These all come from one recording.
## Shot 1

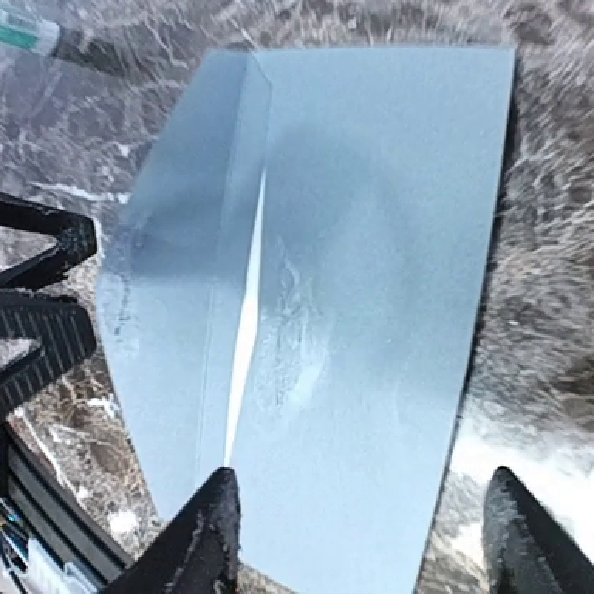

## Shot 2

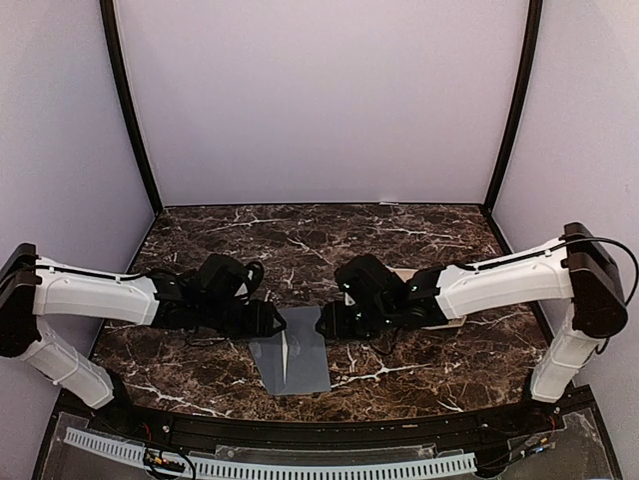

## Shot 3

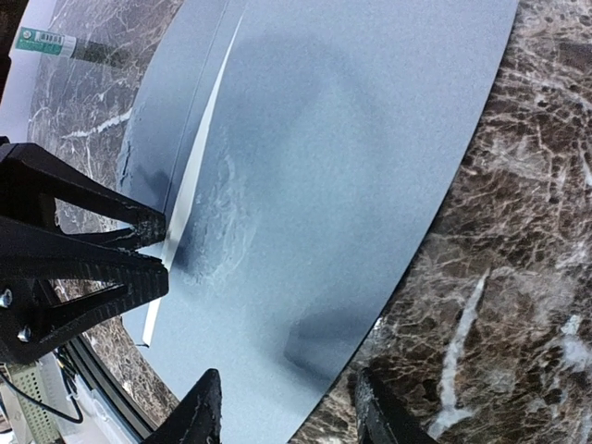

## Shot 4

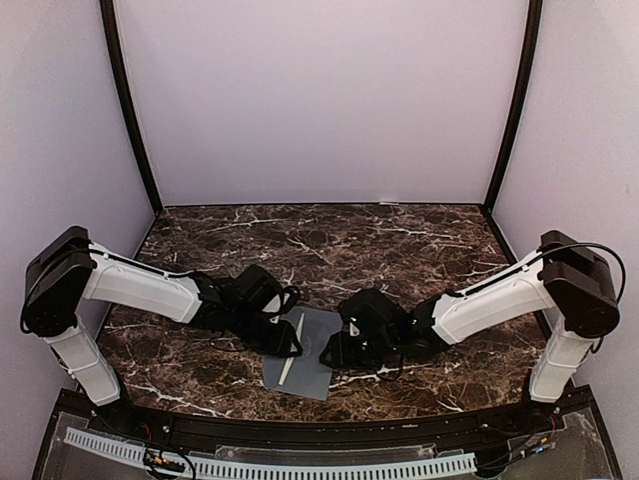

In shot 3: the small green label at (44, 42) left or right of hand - Left.
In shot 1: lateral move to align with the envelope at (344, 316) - 0.6cm to the left.
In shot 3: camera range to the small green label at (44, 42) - 21.6cm.
